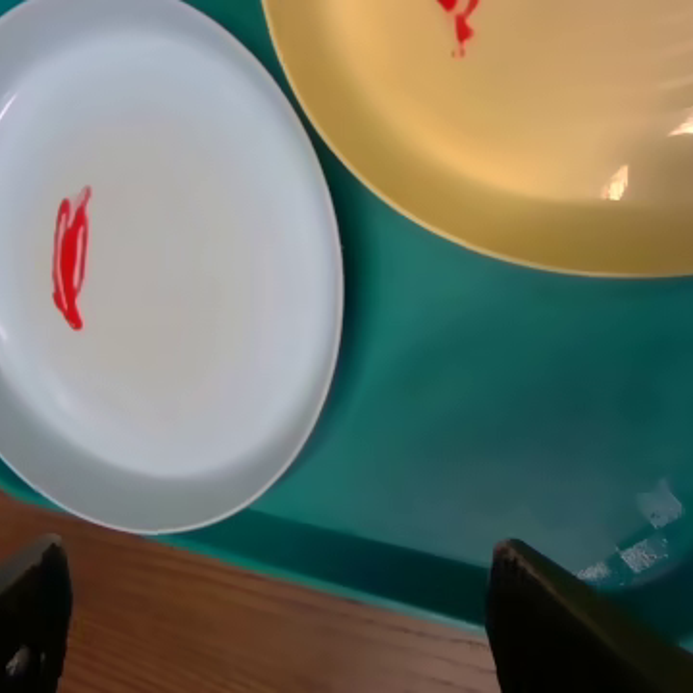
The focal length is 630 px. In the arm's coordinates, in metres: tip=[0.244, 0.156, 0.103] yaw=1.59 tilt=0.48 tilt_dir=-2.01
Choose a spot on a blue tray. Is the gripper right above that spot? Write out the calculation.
Blue tray: pixel (578, 414)
Going straight down, the gripper lands at: (427, 387)
Error right in the image ~ 0.043 m
Error up in the image ~ -0.003 m
Image right, in the arm's axes = (cos(yaw), sin(yaw)) = (cos(1.59), sin(1.59)) = (-0.019, 1.000)
Image up, in the arm's axes = (-sin(yaw), cos(yaw)) = (-1.000, -0.019)
Move = error right * image right + error up * image up = 0.043 * (-0.019, 1.000) + (-0.003) * (-1.000, -0.019) = (0.002, 0.043) m
Target = tip + move = (0.244, 0.156) + (0.002, 0.043) = (0.246, 0.199) m
Distance to move = sqrt(0.002**2 + 0.043**2) = 0.043 m
Lined up (within 0.02 m)? 0.043 >= 0.02, so no
